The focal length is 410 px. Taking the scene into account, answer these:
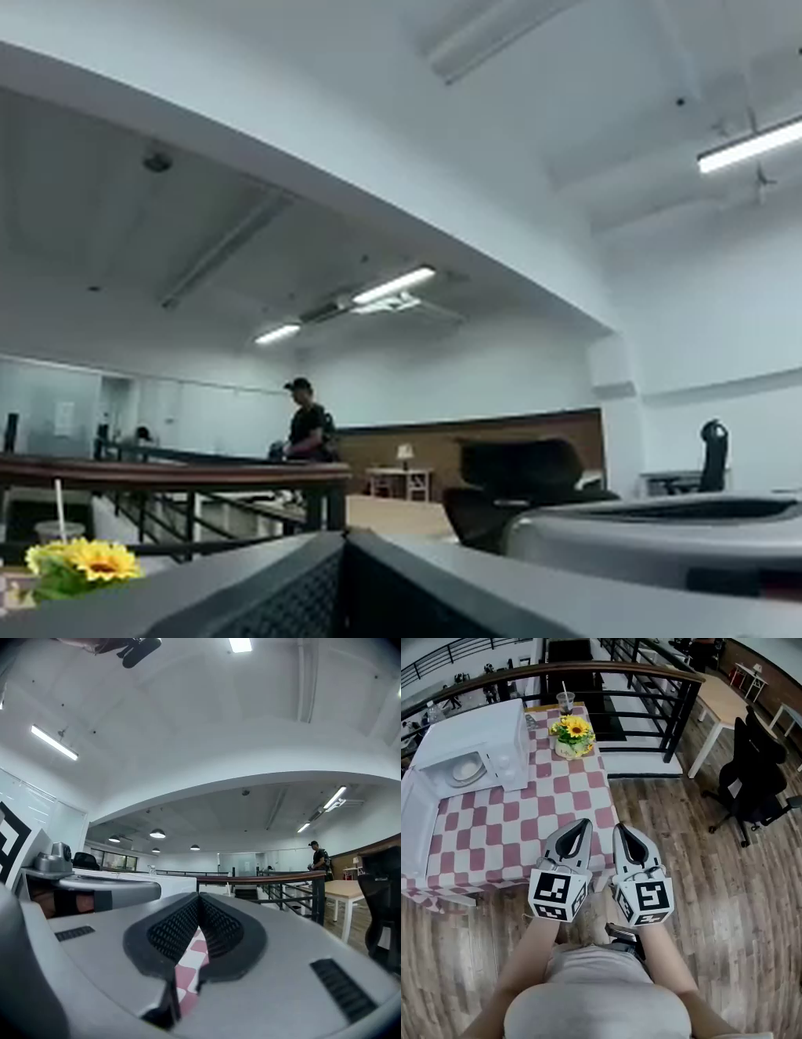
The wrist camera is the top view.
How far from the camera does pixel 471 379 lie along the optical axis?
4.800 meters

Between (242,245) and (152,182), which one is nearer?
(152,182)

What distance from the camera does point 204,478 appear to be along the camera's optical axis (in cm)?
96.4

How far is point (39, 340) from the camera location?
3725mm

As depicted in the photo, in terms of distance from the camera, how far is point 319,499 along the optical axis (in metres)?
1.386

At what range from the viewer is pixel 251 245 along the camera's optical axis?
4.118m

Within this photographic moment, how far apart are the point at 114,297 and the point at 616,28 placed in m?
5.599

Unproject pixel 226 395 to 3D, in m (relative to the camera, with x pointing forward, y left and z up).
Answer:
(5.308, 2.374, -1.071)

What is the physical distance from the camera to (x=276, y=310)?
18.665ft

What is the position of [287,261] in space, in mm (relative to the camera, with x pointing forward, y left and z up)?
(4523, 1272, 657)

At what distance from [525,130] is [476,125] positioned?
559 mm

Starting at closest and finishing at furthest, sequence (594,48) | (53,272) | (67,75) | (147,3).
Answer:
1. (67,75)
2. (147,3)
3. (594,48)
4. (53,272)

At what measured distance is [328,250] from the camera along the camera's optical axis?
4.317 metres

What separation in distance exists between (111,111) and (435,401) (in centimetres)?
450.6

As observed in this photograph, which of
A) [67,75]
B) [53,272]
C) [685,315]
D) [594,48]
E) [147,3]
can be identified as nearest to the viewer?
[67,75]

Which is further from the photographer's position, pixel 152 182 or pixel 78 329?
pixel 78 329

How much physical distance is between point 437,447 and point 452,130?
3724 mm

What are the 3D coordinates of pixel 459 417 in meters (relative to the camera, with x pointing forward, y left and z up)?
(4.800, -0.699, -1.146)

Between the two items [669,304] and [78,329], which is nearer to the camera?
[669,304]

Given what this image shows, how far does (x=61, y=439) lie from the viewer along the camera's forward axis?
4.122m

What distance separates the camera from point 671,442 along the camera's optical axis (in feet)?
10.899

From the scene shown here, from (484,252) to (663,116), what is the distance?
1.898 meters

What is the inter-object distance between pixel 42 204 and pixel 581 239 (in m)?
4.814
